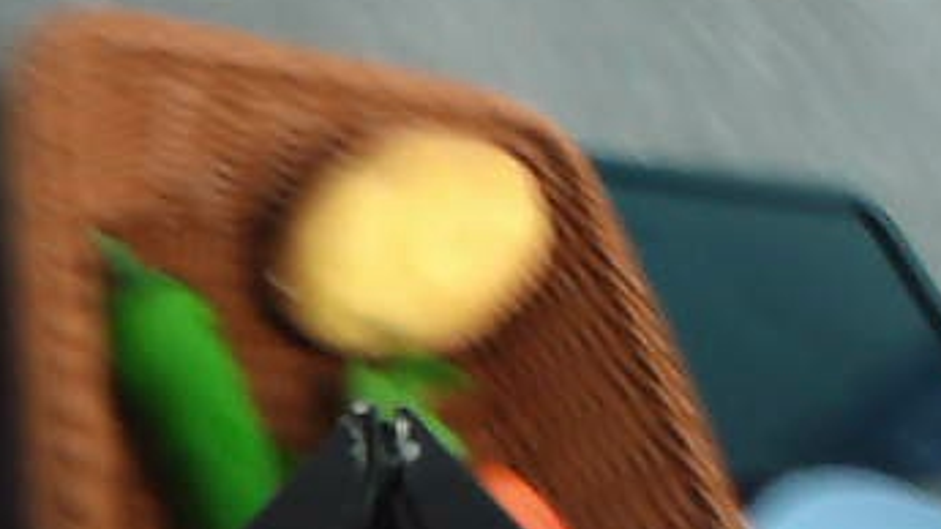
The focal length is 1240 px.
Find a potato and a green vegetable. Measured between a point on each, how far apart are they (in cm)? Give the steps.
Potato: pixel (413, 246), depth ≈ 34.3 cm
Green vegetable: pixel (184, 383), depth ≈ 30.7 cm
Offset across the image ≈ 6.6 cm
Depth offset = 34.3 − 30.7 = 3.6 cm
Total distance = √(offset across the image² + depth offset²) = √(6.6² + 3.6²) = 7.5 cm
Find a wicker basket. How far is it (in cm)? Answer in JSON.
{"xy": [165, 132], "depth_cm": 37.0}
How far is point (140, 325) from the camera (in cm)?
31.3
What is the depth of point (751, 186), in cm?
58.1
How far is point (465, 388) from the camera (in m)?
0.391
